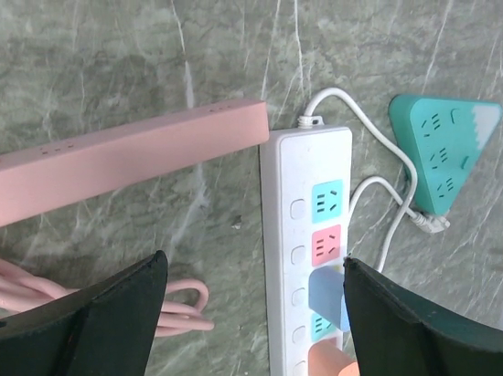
**If a divider is placed between the plug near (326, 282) and the teal power strip near (444, 134), on which side of it in the image does the teal power strip near (444, 134) end up, left or right?**
right

**With the picture turned half a revolution, where would the gripper lie relative to the teal power strip near (444, 134), right or left?**
right

